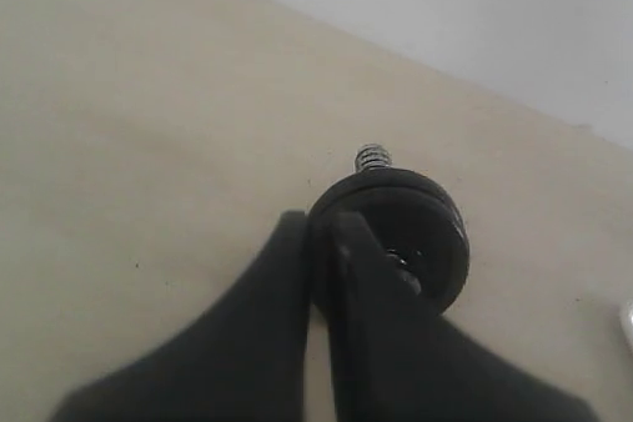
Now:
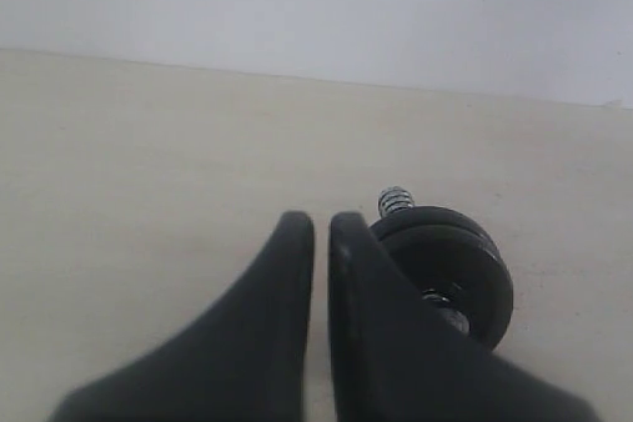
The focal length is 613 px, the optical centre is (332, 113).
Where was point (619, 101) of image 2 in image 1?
[591, 127]
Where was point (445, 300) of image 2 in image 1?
[403, 262]
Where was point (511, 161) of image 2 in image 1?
[480, 152]
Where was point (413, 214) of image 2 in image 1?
[397, 171]
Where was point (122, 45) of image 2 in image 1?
out of view
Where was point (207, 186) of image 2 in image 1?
[185, 88]
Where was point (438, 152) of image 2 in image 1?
[415, 123]
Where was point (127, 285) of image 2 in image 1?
[86, 159]
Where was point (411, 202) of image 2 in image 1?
[389, 163]
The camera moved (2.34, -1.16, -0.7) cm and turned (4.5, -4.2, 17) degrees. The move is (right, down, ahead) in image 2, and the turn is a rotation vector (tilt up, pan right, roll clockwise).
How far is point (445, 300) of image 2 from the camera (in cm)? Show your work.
Same point in image 1: (403, 262)
Lens distortion: small
Corrected for the turn = (403, 262) rotated by (-4.5, 4.2, -17) degrees = (500, 281)
Shift in x = 500 - 445 = 55 px
Pixels from centre = 500 - 332 = 168 px
Depth = (focal length * move right - pixels from centre * move ahead) / shift = (613 * 2.34 - 168 * (-0.7)) / 55 = (1434.42 - (-117.6)) / 55 = 1552.02 / 55 = 28.2 cm
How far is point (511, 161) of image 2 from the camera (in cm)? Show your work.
Same point in image 1: (480, 152)
Lens distortion: small
Corrected for the turn = (480, 152) rotated by (-4.5, 4.2, -17) degrees = (541, 148)
Shift in x = 541 - 511 = 30 px
Pixels from centre = 541 - 332 = 209 px
Depth = (focal length * move right - pixels from centre * move ahead) / shift = (613 * 2.34 - 209 * (-0.7)) / 30 = (1434.42 - (-146.3)) / 30 = 1580.72 / 30 = 52.7 cm
